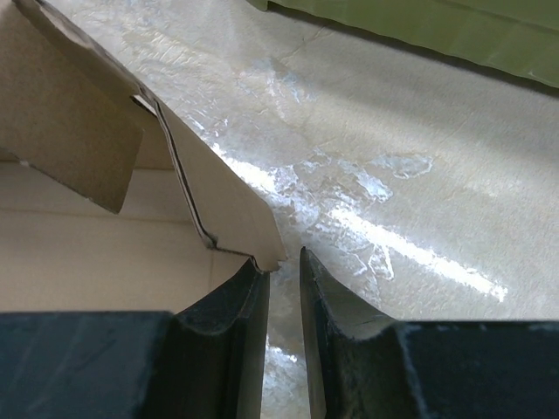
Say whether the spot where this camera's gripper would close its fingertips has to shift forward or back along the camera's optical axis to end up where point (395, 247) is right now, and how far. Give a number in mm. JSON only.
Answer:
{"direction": "forward", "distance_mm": 32}

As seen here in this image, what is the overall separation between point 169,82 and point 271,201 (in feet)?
0.317

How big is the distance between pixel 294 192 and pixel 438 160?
79 mm

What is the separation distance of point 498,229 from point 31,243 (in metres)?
0.267

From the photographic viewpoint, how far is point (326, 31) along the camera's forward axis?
0.647ft

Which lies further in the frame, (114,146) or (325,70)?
(325,70)

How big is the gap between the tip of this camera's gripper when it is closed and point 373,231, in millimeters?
60

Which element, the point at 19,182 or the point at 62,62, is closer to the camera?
the point at 62,62

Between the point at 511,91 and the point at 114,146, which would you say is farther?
the point at 511,91

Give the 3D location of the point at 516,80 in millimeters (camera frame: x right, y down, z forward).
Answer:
(123, -72, 182)

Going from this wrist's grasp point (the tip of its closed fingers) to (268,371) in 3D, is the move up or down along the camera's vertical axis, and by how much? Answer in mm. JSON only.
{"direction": "down", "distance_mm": 66}

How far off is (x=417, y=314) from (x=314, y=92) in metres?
0.133

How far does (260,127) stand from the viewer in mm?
197

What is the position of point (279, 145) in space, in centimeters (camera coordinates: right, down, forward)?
(-0.4, -3.9, 19.4)

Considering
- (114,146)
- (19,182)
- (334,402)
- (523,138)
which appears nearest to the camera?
(334,402)

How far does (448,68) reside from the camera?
18.7cm

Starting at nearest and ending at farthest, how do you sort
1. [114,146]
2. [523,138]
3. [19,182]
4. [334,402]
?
[334,402]
[114,146]
[523,138]
[19,182]

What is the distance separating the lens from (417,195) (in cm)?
18.3

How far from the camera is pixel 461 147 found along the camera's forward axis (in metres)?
0.182

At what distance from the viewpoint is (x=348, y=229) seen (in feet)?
0.609

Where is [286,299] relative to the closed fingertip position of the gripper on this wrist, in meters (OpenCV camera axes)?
(0.002, 0.028, 0.037)

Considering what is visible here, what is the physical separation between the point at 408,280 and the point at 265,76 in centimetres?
13.9

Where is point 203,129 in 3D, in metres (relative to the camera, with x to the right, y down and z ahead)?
(-0.049, -0.050, 0.201)

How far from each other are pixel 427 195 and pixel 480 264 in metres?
0.044

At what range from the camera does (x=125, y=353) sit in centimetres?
3.2

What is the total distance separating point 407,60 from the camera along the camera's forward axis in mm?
190

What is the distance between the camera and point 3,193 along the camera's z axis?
8.38 inches
